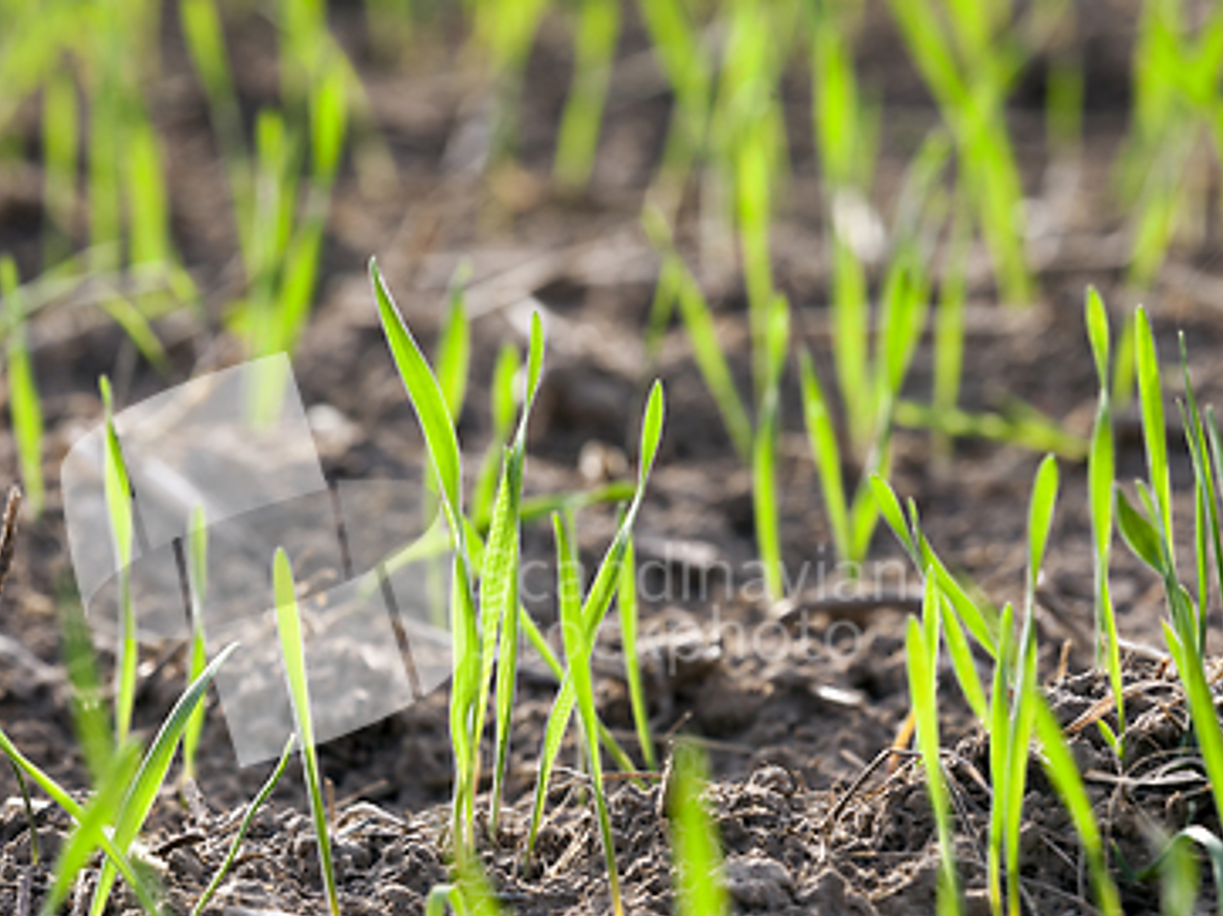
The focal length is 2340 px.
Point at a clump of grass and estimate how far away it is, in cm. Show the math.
Position in the image: (494, 556)
Edges: (373, 272), (467, 846)
Span in the image = √((467 − 373)² + (846 − 272)²) = 582 px
Actual span ≈ 10.2 cm
Depth = focal length × actual span / span in the image = 2340 × 10.2 / 582 = 41.0 cm
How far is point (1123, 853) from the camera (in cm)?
41.5
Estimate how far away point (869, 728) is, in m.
0.498
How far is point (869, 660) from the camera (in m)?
0.528
